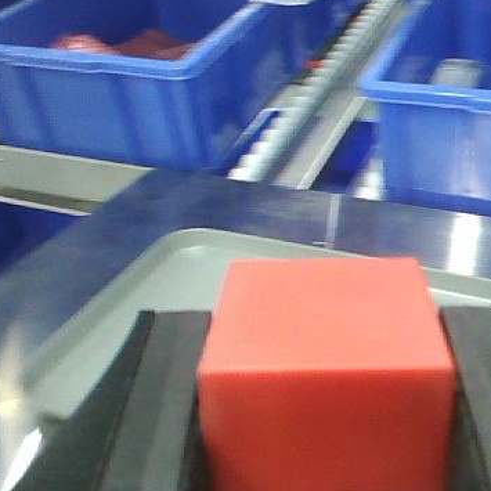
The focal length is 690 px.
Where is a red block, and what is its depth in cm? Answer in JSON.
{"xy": [327, 387], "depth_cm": 9.1}
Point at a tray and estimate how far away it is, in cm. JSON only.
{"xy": [108, 338], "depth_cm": 55.7}
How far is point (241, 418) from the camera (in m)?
0.092
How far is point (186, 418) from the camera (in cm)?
8.8
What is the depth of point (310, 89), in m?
1.058
